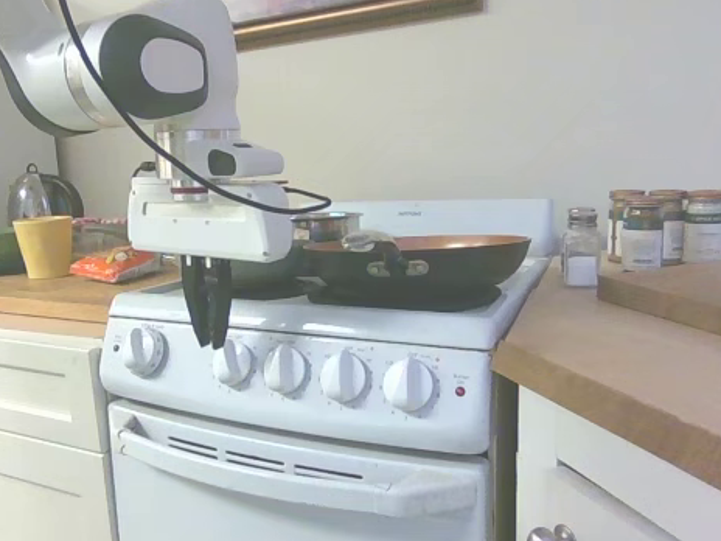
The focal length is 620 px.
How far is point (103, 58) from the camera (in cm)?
48.3
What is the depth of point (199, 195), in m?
0.595
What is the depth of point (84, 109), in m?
0.523
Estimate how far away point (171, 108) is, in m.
0.526
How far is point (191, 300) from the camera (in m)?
0.641
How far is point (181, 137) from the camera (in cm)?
57.6
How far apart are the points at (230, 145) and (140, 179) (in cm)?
13.9
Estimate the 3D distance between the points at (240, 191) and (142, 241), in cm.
15.8
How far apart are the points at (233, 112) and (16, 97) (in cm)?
19.7
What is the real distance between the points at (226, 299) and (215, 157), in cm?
15.5
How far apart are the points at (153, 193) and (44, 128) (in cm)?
12.1
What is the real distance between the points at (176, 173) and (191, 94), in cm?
8.4
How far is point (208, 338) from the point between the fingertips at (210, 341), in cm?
1.6
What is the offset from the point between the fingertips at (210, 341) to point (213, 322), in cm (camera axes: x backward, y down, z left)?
1.8, -2.2, -0.6
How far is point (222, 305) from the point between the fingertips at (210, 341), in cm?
4.3
